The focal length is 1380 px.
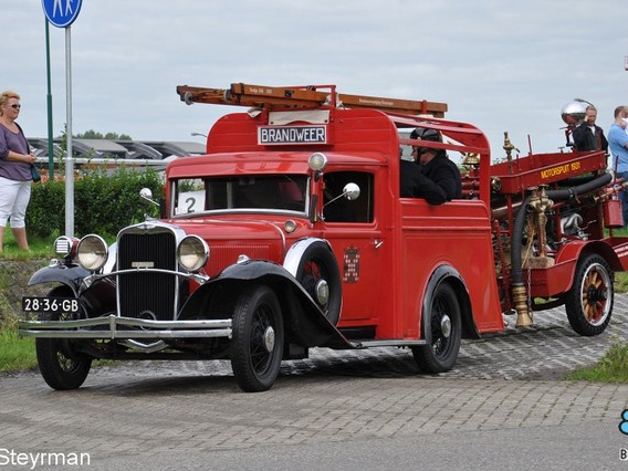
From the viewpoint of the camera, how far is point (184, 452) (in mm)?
7854

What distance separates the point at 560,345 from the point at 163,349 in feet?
18.0

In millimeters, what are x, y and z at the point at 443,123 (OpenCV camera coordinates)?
(1284, -1109, 13653)

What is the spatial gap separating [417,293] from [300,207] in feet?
4.85

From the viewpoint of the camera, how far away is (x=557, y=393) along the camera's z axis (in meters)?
10.4

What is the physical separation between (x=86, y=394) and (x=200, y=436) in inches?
99.9

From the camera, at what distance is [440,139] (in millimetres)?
13216

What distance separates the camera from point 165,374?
41.6 ft

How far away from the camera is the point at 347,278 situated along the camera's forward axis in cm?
1179

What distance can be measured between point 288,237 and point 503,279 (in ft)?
13.5

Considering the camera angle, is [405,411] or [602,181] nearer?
[405,411]

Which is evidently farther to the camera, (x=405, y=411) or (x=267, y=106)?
(x=267, y=106)

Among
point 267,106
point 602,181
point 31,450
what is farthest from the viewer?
point 602,181

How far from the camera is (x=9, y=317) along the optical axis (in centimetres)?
1402

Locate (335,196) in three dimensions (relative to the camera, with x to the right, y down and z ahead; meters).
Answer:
(0.19, -0.34, 12.10)

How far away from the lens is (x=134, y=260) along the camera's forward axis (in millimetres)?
10731

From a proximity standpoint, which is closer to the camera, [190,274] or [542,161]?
[190,274]

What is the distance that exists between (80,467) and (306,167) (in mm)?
4687

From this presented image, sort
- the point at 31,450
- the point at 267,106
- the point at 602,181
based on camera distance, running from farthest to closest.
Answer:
the point at 602,181 > the point at 267,106 > the point at 31,450

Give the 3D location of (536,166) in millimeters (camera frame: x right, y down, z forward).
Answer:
(2614, -811, 16196)

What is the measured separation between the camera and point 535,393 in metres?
10.4

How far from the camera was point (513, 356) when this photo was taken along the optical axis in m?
13.6

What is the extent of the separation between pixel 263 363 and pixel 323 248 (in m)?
1.17
